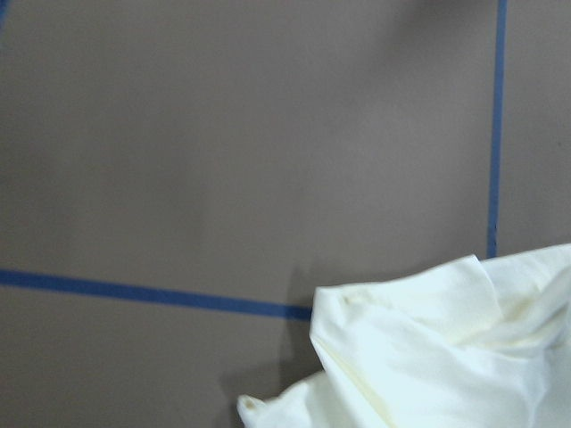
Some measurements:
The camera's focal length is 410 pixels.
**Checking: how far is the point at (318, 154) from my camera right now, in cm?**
32

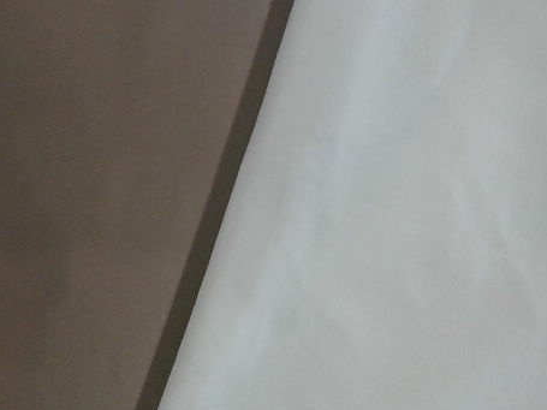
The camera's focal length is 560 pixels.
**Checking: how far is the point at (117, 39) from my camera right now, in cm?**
18

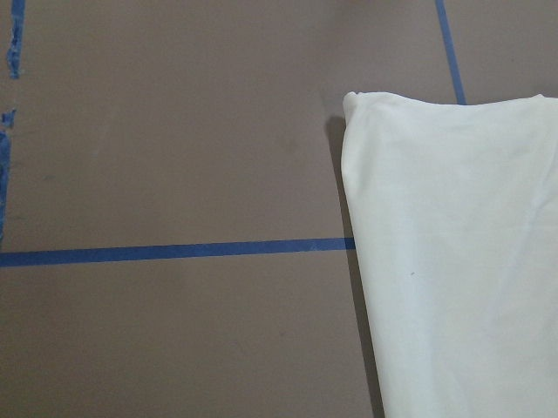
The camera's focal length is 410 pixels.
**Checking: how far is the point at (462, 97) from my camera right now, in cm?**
40

